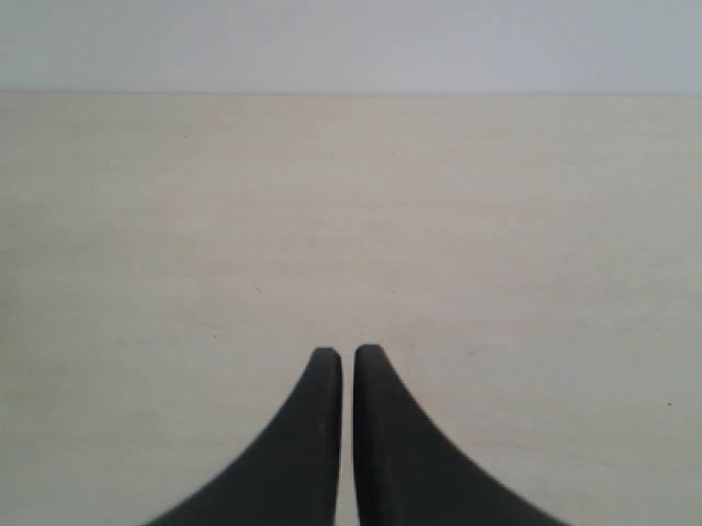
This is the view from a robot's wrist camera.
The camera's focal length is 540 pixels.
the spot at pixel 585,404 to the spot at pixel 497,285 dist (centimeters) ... 10.2
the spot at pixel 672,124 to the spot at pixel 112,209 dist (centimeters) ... 55.6
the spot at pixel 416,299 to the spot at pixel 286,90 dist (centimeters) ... 38.9
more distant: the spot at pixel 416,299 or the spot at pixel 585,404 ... spot at pixel 416,299
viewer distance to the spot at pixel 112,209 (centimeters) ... 47.3
